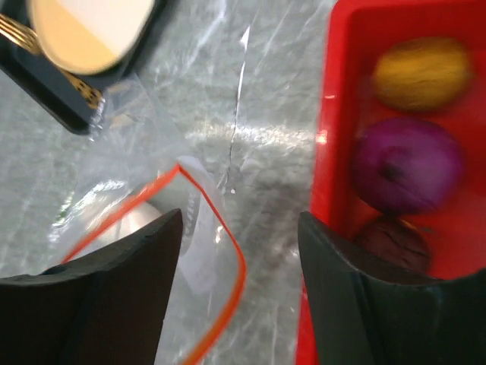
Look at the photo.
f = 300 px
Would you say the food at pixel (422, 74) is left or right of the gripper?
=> Right.
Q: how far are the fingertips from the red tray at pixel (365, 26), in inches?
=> Roughly 7.0 in.
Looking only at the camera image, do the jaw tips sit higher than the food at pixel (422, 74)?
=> No.
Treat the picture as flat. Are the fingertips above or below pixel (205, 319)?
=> Above.
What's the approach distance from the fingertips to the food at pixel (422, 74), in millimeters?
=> Roughly 118 mm.
